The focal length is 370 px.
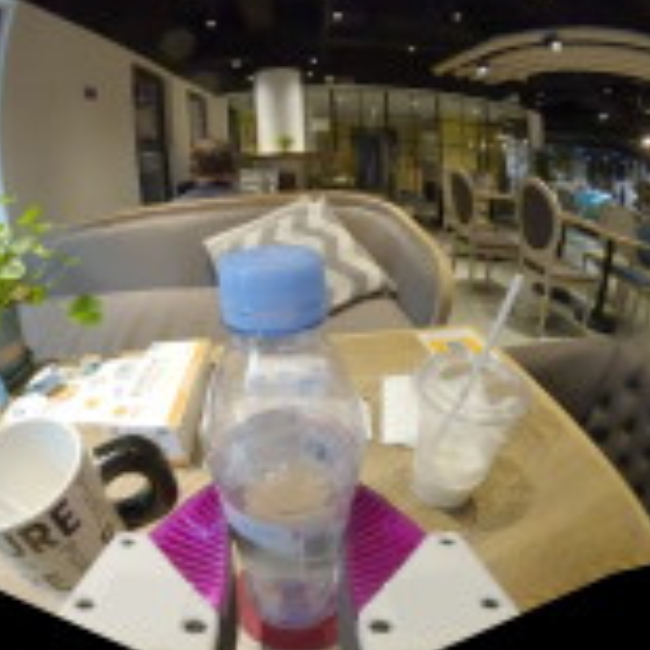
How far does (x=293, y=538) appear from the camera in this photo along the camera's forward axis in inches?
3.88

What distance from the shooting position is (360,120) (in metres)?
5.636

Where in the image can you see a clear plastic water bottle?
(280, 424)

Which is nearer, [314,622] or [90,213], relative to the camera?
[314,622]

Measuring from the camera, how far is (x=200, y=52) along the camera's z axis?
3888 millimetres

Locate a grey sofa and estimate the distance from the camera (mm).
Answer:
(403, 259), 1172 mm

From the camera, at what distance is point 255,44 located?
12.910 ft

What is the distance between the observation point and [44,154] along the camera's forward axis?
1.514 metres

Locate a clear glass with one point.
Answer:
(462,424)

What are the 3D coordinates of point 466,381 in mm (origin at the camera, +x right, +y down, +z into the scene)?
(100, 39, 244)

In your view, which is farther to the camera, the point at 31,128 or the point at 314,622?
the point at 31,128

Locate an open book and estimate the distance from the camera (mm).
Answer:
(132, 390), 323 mm

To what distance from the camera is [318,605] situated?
142 millimetres

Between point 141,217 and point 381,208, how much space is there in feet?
3.046

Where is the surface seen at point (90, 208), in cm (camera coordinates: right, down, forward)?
(-167.1, -87.7, 218.9)

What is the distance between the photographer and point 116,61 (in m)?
2.192

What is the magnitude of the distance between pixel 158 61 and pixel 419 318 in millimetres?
4303

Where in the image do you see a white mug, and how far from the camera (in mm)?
(18, 500), 144 mm

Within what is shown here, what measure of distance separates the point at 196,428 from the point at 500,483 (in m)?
0.290

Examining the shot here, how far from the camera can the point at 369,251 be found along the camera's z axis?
1.300 meters

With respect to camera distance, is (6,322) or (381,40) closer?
(6,322)

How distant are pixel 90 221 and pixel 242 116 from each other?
5853mm

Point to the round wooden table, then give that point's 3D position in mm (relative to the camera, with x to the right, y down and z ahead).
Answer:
(576,508), at (232, 158, 238)
